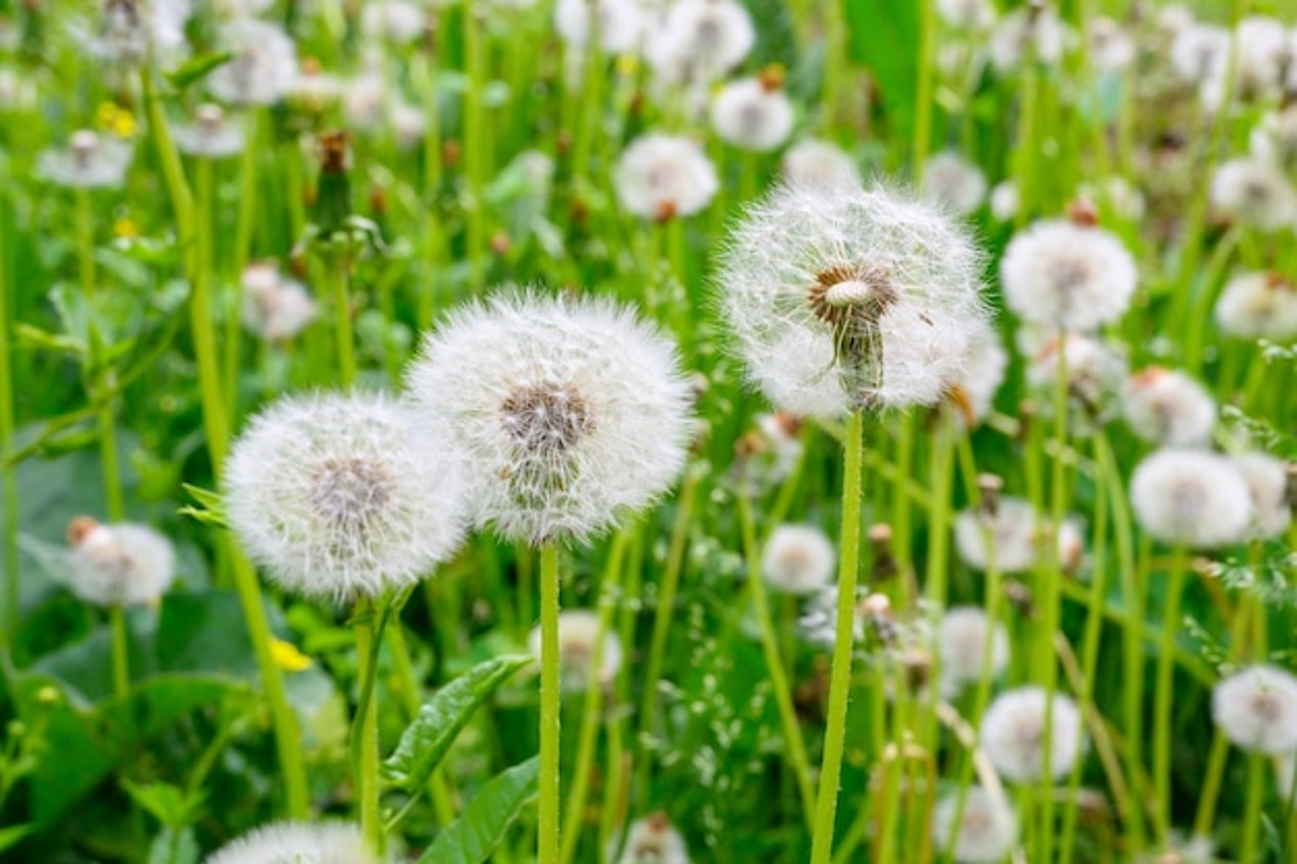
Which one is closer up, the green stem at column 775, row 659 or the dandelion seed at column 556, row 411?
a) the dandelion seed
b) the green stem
a) the dandelion seed
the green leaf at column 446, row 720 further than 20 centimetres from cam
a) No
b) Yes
b) Yes
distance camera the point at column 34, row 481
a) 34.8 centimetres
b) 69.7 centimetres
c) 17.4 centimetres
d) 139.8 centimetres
b) 69.7 centimetres
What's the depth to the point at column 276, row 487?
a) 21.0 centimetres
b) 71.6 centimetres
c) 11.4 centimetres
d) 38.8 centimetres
d) 38.8 centimetres
